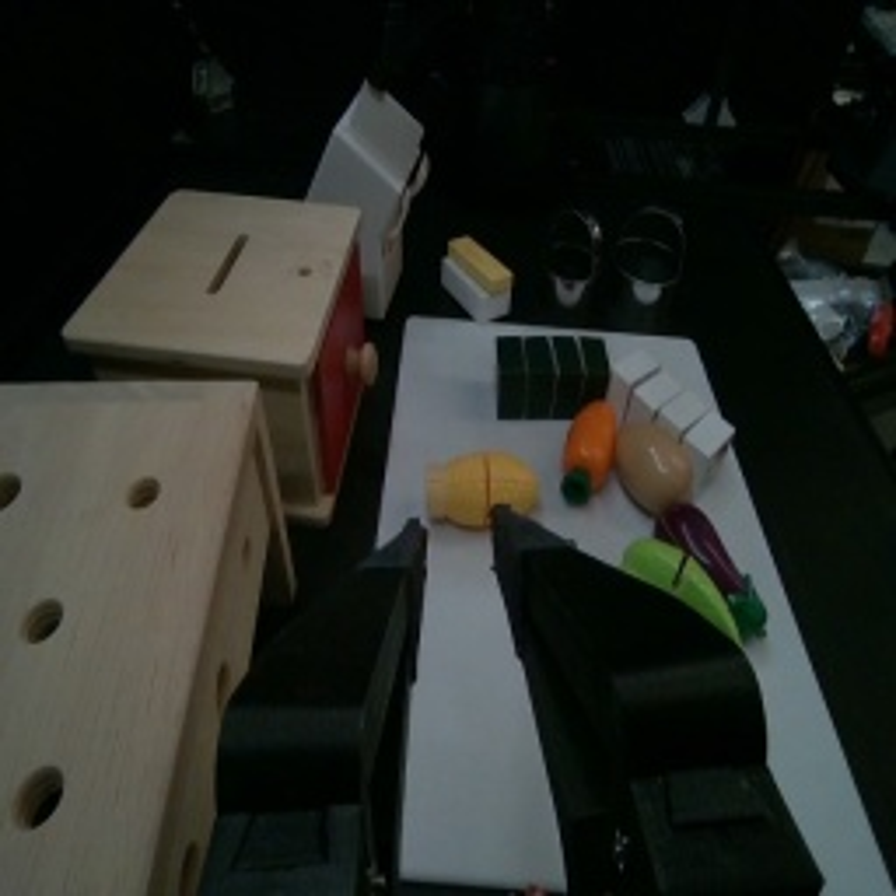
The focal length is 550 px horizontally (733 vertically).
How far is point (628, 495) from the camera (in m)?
0.382
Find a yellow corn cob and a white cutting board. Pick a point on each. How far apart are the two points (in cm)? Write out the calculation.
Yellow corn cob: pixel (463, 491), depth ≈ 34.3 cm
White cutting board: pixel (477, 799), depth ≈ 27.3 cm
Difference across the image ≈ 11.2 cm
Depth difference = 34.3 − 27.3 = 7.0 cm
Straight-line distance = √(difference across the image² + depth difference²) = √(11.2² + 7.0²) = 13.2 cm
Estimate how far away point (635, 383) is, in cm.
39.7
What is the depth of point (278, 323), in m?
0.312
